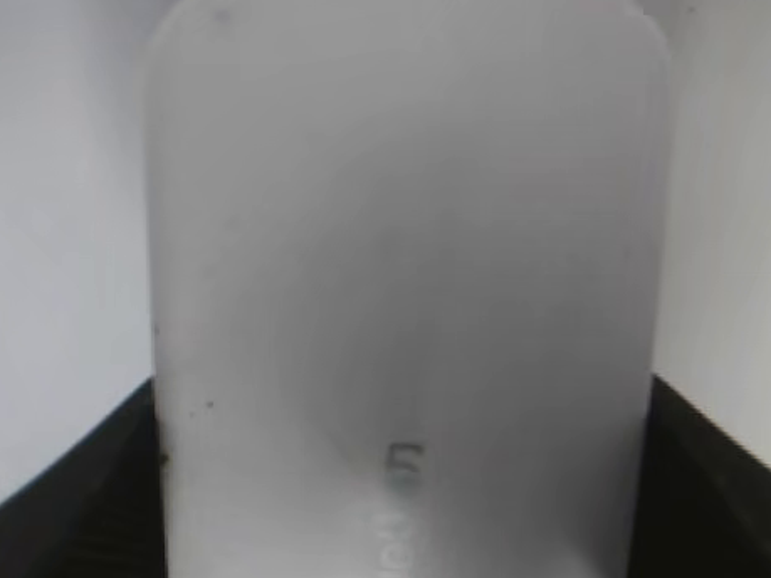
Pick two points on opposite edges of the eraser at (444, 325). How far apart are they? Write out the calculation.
Actual size ≈ 5.9 cm
Edges: (153, 325), (654, 325)
Size in the image = 654 − 153 = 501 px
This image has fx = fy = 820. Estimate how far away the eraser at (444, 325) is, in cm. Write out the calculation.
Distance from the camera = focal length × actual size ÷ size in the image = 820 × 5.9 ÷ 501 = 9.7 cm
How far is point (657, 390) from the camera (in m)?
0.108
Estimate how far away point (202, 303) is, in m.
0.095
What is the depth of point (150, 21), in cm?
15.3
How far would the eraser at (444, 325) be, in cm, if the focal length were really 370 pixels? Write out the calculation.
Distance from the camera = focal length × actual size ÷ size in the image = 370 × 5.9 ÷ 501 = 4.4 cm
